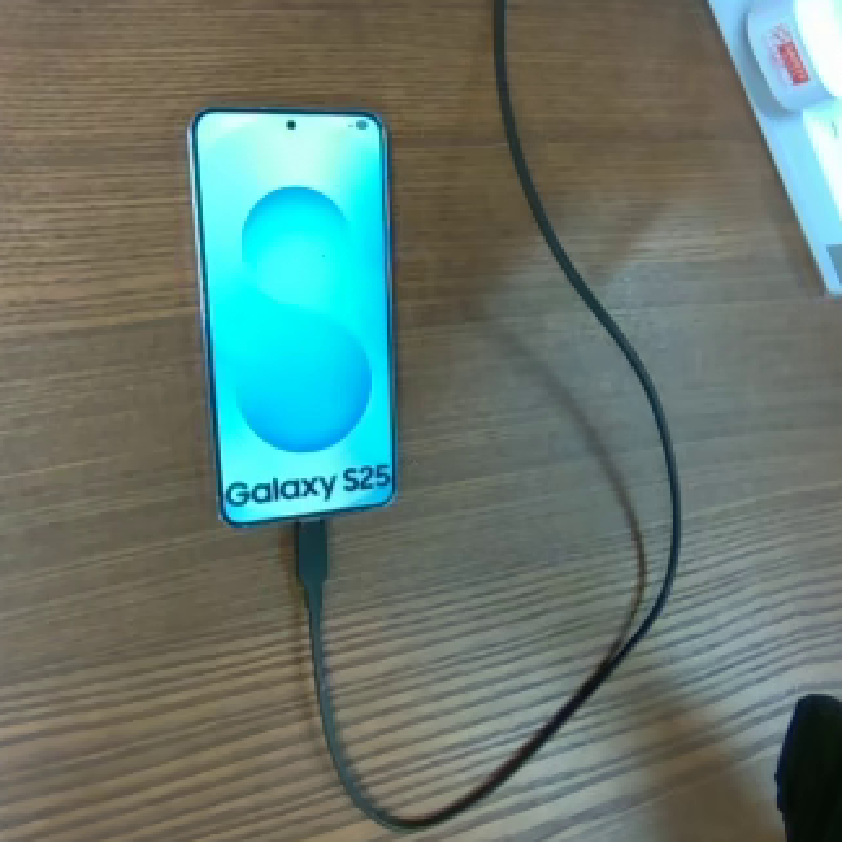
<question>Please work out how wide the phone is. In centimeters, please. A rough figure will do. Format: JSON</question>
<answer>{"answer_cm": 7}</answer>
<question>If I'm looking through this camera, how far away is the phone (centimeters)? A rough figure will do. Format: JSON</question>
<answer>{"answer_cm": 29}</answer>
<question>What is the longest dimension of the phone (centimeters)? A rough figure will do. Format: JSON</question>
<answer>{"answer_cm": 14}</answer>
